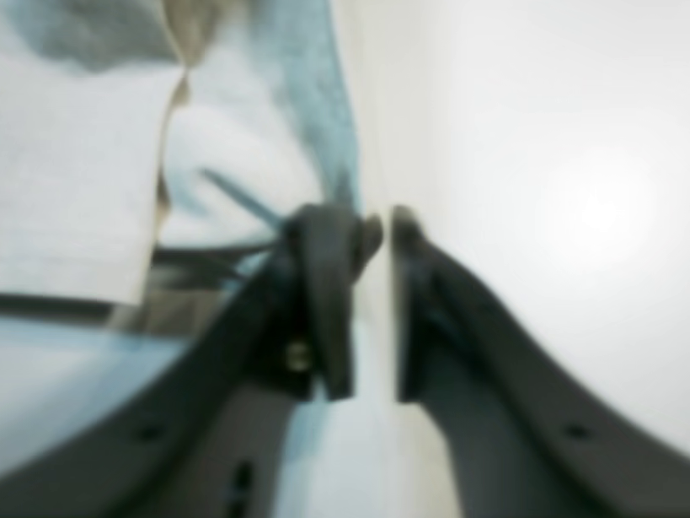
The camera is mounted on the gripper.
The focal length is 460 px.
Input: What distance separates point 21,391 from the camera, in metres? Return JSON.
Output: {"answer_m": 0.124}
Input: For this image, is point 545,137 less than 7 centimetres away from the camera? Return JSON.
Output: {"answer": false}
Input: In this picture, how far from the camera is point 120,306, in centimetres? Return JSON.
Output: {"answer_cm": 11.9}
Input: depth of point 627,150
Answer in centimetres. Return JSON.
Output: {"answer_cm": 13.9}
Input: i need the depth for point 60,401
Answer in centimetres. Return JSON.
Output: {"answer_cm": 12.3}
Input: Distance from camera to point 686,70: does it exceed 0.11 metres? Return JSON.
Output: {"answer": true}
